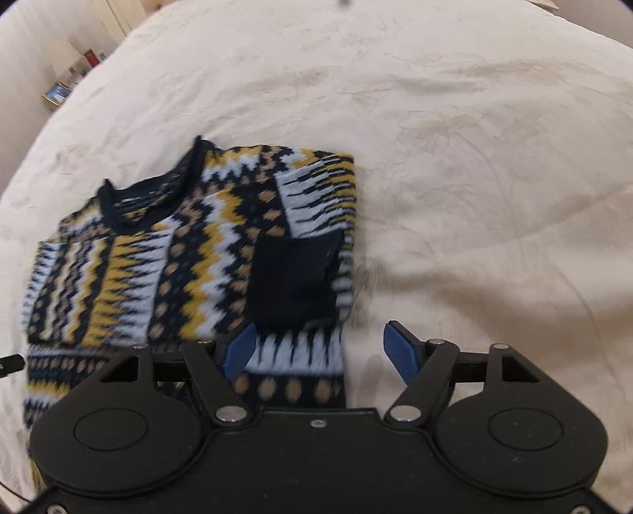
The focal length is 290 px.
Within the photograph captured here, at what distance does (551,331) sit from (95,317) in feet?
1.164

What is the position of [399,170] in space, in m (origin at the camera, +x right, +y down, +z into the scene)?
(0.060, -0.074, 0.218)

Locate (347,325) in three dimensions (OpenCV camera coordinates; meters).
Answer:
(0.016, 0.039, 0.184)

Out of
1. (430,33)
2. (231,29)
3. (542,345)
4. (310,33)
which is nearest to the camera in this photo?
(542,345)

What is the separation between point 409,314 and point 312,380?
7.2 cm

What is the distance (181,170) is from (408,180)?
0.218m

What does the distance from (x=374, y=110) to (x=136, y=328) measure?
10.83 inches

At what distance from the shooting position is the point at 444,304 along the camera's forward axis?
0.571 ft

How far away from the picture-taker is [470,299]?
0.167 m

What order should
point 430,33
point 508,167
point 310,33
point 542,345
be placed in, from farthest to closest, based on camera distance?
point 310,33
point 430,33
point 508,167
point 542,345

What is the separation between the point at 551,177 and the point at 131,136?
0.503 meters

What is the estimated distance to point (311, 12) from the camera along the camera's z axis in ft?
1.462

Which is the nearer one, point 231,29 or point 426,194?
point 426,194

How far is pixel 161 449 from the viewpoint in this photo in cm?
4.2

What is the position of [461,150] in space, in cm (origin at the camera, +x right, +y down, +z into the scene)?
(11.0, -9.0, 20.4)

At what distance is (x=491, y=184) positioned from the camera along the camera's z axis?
0.614ft

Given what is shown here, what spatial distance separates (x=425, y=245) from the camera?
0.628 ft

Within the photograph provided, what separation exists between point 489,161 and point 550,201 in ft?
0.187

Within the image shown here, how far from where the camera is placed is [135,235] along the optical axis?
24.4cm

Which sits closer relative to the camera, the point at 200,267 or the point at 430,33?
the point at 200,267

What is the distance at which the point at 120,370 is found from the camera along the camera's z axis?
0.072 metres

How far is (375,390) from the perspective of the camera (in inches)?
6.35
